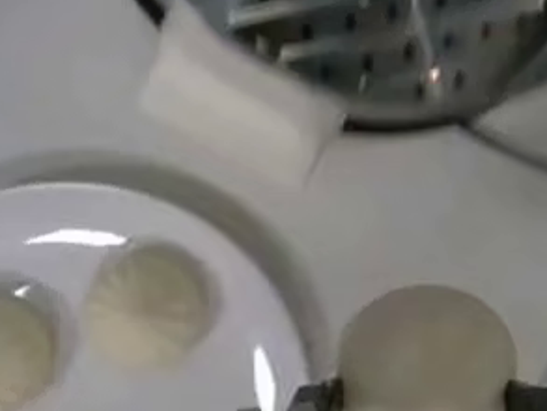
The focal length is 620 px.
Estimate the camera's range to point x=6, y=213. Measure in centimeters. 43.4 centimeters.
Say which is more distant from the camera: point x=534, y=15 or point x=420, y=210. Point x=420, y=210.
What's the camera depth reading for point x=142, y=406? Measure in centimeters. 45.4 centimeters.
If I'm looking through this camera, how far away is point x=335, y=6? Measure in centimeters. 33.8 centimeters.
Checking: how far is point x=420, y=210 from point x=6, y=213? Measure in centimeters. 28.8 centimeters.
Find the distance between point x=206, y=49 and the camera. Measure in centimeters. 27.9 centimeters.
